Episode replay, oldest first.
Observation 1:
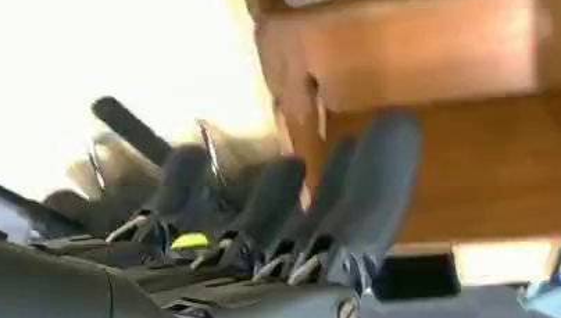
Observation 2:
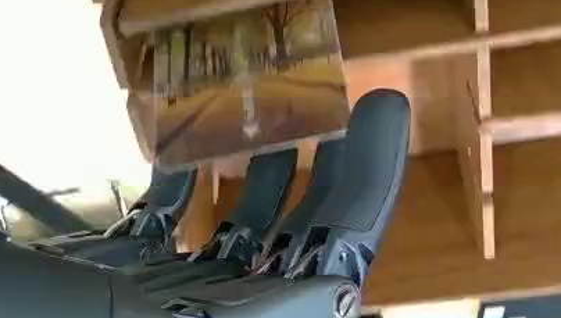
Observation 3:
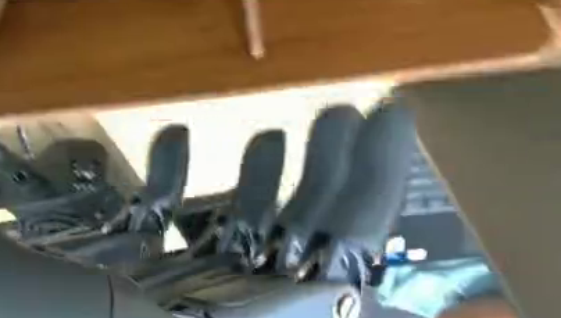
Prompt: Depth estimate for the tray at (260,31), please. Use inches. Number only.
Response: 7.9

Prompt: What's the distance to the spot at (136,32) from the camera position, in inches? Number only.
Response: 8.6

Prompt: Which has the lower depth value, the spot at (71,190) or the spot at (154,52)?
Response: spot at (154,52)

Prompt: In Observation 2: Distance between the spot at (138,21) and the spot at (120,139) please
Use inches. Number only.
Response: 8.0

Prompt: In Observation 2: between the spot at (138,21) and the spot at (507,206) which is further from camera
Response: spot at (507,206)

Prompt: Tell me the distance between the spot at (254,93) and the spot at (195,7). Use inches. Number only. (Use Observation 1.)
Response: 2.8

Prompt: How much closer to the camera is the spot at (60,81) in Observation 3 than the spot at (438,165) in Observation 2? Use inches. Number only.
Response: 1.2

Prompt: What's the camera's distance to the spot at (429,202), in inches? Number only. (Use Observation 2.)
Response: 9.0

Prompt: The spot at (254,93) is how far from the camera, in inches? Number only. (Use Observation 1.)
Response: 14.2

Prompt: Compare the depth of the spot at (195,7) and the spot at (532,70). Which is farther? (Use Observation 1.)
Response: spot at (195,7)

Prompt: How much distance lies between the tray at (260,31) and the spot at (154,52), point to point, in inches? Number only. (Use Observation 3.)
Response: 1.5

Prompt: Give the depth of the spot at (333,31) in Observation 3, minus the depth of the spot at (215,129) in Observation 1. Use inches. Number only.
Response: -7.0

